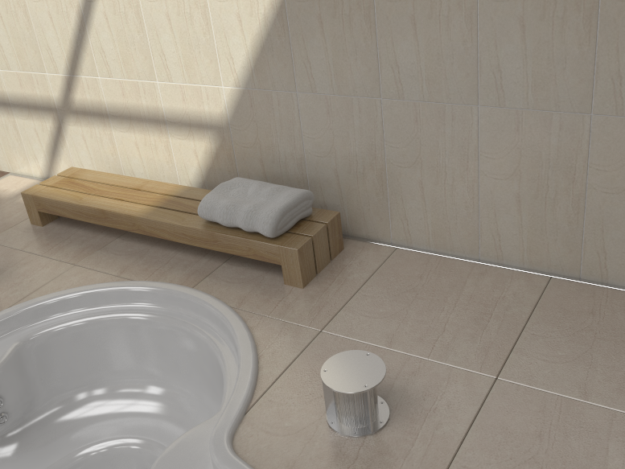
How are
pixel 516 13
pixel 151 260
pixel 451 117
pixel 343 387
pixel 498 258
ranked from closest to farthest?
pixel 343 387 < pixel 516 13 < pixel 451 117 < pixel 498 258 < pixel 151 260

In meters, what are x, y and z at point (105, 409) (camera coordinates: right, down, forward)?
(-0.68, 0.58, 2.37)

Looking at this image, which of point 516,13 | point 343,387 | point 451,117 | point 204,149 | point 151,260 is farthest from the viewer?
point 204,149

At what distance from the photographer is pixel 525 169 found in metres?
2.00

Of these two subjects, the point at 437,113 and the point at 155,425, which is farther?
the point at 155,425

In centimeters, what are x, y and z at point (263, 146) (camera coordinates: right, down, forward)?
(-17, -31, 247)

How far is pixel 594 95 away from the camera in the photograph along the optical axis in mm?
1803

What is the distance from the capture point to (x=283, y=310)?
210 centimetres

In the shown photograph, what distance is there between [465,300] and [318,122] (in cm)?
74

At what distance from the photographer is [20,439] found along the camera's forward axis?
7.43ft

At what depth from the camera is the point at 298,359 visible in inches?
74.4

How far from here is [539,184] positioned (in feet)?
6.55

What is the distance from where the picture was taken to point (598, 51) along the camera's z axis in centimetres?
175

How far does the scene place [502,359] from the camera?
1.79 meters

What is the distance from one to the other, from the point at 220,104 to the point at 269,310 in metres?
0.80

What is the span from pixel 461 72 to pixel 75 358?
4.91 feet

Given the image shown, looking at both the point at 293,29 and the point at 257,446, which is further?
the point at 293,29

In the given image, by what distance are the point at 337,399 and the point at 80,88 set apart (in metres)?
1.82

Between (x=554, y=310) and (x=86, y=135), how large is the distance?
6.50 ft

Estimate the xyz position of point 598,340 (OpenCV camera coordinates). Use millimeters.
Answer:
(728, 270, 1817)

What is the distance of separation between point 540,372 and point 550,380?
0.04m

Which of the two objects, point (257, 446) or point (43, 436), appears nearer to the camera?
point (257, 446)

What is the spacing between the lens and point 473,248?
7.26 ft
